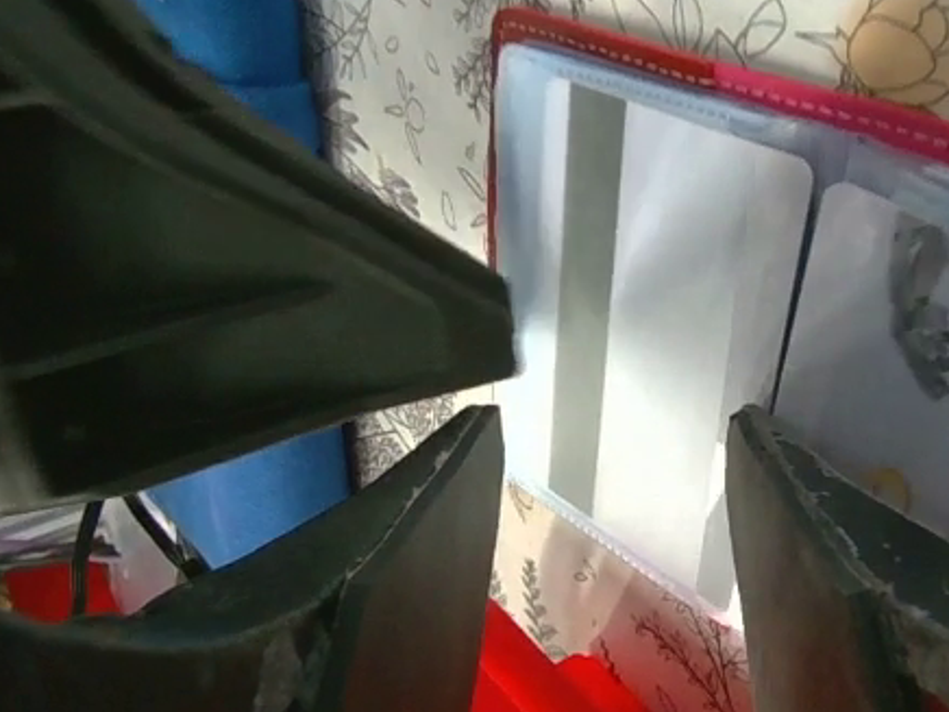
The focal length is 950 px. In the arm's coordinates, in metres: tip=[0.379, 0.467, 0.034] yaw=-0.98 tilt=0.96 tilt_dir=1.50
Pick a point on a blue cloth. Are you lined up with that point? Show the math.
Blue cloth: at (218, 5)
Spot straight below the gripper: (687, 389)
Offset right in the image ≈ -0.149 m
Offset up in the image ≈ 0.060 m
Image right, in the arm's axes = (cos(yaw), sin(yaw)) = (cos(-0.98), sin(-0.98)) = (0.557, -0.830)
Image up, in the arm's axes = (-sin(yaw), cos(yaw)) = (0.830, 0.557)
Move = offset right × image right + offset up × image up = -0.149 × (0.557, -0.830) + 0.060 × (0.830, 0.557) = (-0.033, 0.157) m
Goal = tip + move = (0.379, 0.467) + (-0.033, 0.157) = (0.346, 0.624) m
Length of the move = √((-0.033)² + 0.157²) = 0.160 m
Lined up (within 0.02 m)? 0.160 ≥ 0.02, so no
